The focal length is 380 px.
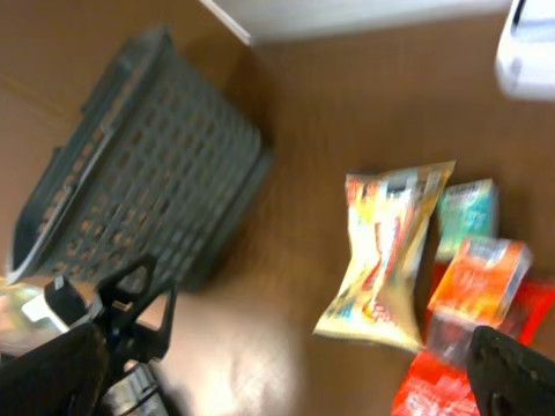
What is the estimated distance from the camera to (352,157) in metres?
0.57

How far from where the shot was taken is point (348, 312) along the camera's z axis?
392 millimetres

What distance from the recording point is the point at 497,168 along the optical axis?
40.5cm

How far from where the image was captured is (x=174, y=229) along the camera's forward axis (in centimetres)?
62.5

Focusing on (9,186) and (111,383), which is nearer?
(111,383)

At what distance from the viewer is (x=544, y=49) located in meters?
0.36

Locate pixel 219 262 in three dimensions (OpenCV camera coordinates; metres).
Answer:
(-0.106, 0.100, 0.689)

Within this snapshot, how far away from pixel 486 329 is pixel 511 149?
38.8cm

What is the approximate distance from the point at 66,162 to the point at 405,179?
2.244ft

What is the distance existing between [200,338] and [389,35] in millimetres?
606

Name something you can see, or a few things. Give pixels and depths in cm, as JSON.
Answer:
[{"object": "scanner", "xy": [554, 46], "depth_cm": 35.3}, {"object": "orange packet", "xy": [478, 277], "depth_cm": 31.0}, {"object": "yellow bag", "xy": [387, 254], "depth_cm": 39.5}]

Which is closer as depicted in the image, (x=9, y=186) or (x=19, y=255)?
(x=19, y=255)

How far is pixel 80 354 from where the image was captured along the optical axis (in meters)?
0.08

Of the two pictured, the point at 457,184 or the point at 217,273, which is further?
the point at 217,273

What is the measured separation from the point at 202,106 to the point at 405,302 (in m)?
0.41

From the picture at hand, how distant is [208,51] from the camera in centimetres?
99.3

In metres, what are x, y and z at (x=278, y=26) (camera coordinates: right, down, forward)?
(0.002, -0.426, 0.873)

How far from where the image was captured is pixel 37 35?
0.79 metres
